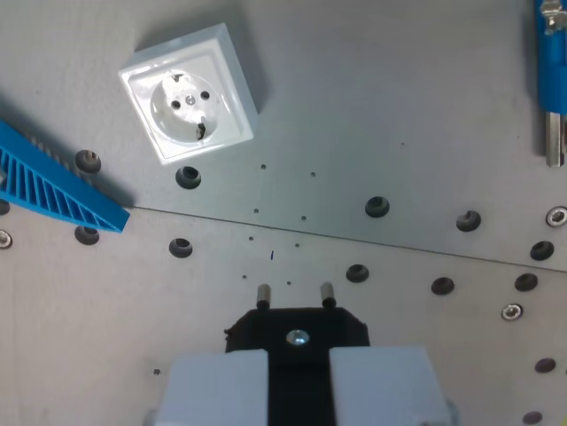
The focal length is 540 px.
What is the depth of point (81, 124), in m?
0.366
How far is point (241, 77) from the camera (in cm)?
33.5
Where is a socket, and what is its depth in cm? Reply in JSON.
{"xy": [186, 86], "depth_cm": 31.7}
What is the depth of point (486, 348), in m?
0.466
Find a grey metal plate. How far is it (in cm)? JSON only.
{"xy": [400, 101], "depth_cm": 35.9}
